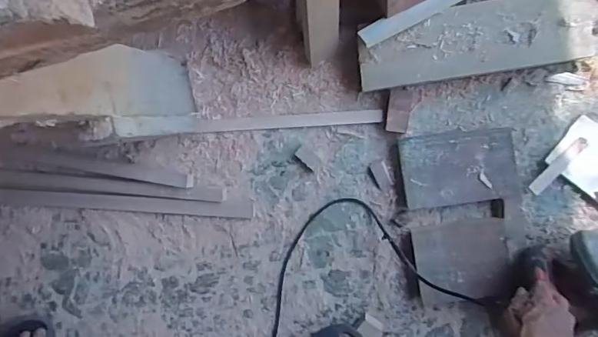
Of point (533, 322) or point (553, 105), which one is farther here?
point (553, 105)

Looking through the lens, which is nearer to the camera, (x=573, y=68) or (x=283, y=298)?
(x=573, y=68)

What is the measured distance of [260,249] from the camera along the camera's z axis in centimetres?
96.0

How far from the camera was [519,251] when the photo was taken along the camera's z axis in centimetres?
87.6

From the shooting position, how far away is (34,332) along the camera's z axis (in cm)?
97.8

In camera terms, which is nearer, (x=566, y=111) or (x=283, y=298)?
(x=566, y=111)

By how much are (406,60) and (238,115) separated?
0.340 meters

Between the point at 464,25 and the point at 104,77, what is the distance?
23.11 inches

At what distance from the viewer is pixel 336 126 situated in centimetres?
90.4

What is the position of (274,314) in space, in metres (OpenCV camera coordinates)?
(-0.052, 0.306, 0.965)

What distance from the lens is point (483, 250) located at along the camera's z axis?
0.869m

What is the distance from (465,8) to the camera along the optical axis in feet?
2.592

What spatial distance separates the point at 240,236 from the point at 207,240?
0.072 m

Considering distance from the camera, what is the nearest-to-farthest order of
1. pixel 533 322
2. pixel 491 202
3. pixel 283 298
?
pixel 533 322 < pixel 491 202 < pixel 283 298

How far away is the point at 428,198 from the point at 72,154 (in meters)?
0.744

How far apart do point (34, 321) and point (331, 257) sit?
2.122 feet

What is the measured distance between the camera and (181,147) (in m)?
0.950

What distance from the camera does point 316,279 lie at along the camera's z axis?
0.948 meters

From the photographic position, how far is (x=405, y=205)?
887 mm

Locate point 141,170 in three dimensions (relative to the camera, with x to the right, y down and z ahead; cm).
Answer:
(-33.0, 0.4, 96.0)

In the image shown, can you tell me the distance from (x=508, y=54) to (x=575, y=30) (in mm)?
107

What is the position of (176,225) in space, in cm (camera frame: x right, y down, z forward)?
(-25.8, 12.1, 96.9)

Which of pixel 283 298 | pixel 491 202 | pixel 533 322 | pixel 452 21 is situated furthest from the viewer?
pixel 283 298
